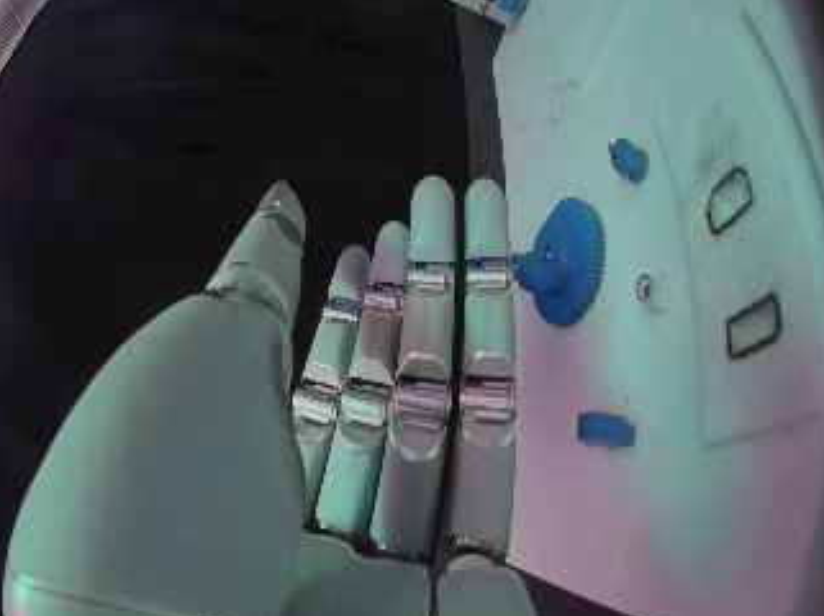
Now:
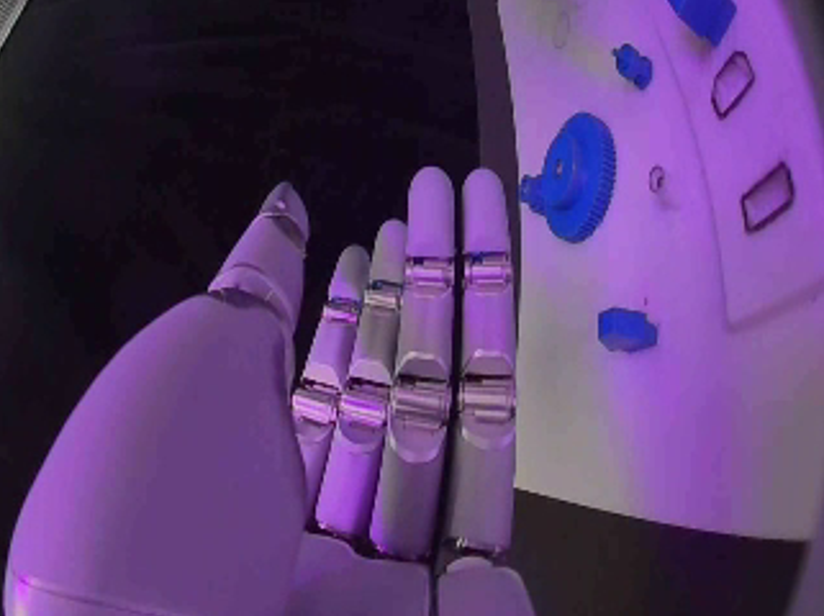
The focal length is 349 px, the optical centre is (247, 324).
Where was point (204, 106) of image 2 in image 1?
[199, 147]
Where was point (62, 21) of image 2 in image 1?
[64, 48]
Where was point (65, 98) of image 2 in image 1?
[63, 127]
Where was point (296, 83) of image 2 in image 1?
[291, 129]
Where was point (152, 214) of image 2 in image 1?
[144, 253]
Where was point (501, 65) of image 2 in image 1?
[495, 130]
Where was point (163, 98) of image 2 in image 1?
[159, 136]
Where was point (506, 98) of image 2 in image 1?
[499, 166]
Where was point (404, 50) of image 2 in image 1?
[399, 99]
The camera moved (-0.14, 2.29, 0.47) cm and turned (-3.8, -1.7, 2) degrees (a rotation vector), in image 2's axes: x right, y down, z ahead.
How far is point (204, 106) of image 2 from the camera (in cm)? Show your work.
Same point in image 1: (199, 147)
Lens distortion: too large to triangulate
Depth by eye ≈ 65.2 cm
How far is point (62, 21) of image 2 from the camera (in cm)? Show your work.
Same point in image 1: (64, 48)
Lens distortion: too large to triangulate
Depth by eye ≈ 82.8 cm
